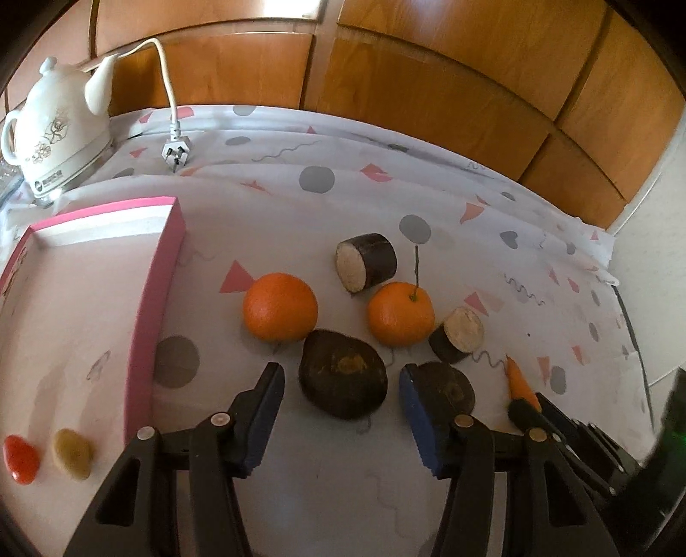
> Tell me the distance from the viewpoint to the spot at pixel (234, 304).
around 5.8in
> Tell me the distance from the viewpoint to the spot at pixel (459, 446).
around 2.5in
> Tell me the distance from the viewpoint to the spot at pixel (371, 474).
around 4.5in
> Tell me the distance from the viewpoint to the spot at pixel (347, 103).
around 11.3in
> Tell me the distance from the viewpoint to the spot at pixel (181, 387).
around 4.4in
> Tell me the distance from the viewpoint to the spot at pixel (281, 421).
around 4.7in
